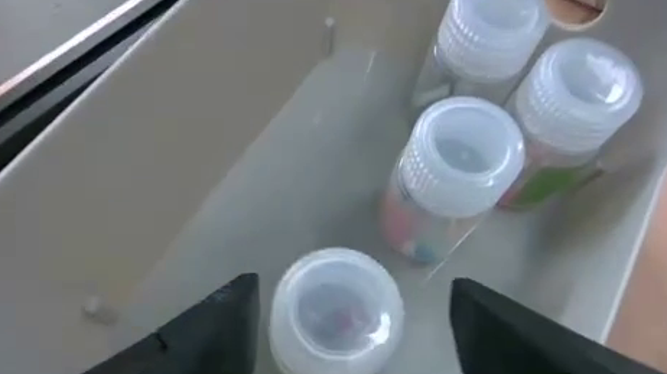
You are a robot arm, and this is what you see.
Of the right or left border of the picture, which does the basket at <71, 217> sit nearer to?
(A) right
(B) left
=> B
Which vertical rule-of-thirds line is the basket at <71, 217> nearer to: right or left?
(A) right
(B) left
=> B
